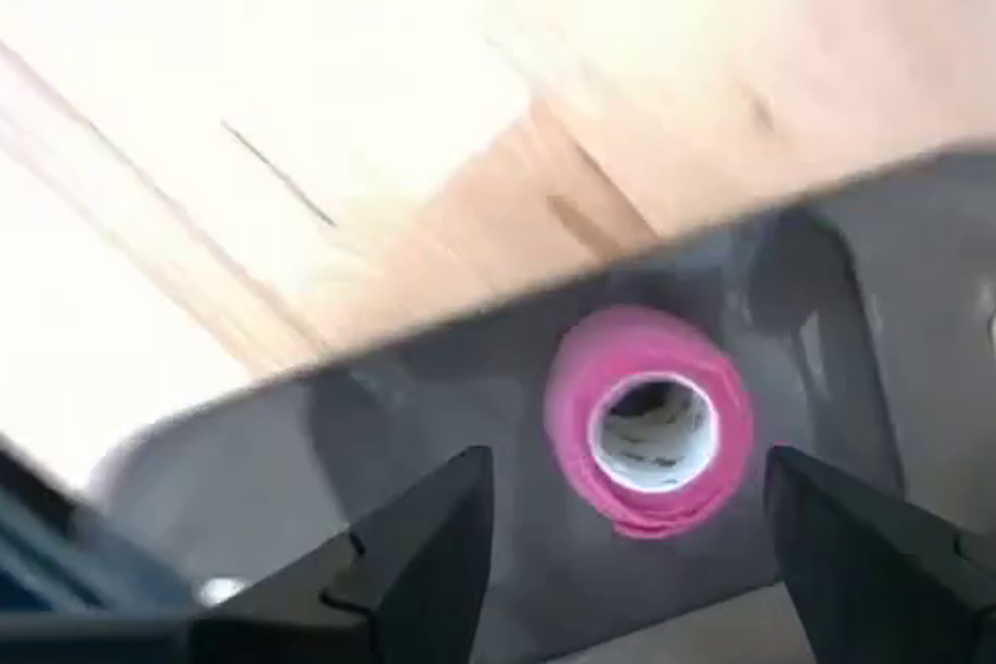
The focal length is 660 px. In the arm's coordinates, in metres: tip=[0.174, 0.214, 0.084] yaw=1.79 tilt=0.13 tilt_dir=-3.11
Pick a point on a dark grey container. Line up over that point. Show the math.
Dark grey container: pixel (398, 430)
Going straight down, the gripper lands at: (599, 344)
Gap right in the picture ≈ -0.065 m
Gap up in the picture ≈ -0.026 m
Picture right, in the arm's axes = (cos(yaw), sin(yaw)) = (cos(1.79), sin(1.79)) = (-0.217, 0.976)
Picture up, in the arm's axes = (-sin(yaw), cos(yaw)) = (-0.976, -0.217)
Move = gap right × picture right + gap up × picture up = -0.065 × (-0.217, 0.976) + (-0.026) × (-0.976, -0.217) = (0.039, -0.058) m
New position = tip + move = (0.174, 0.214) + (0.039, -0.058) = (0.213, 0.156) m
Length of the move = √(0.039² + (-0.058)²) = 0.070 m
Lined up before the move (within 0.02 m)? 0.070 ≥ 0.02, so no
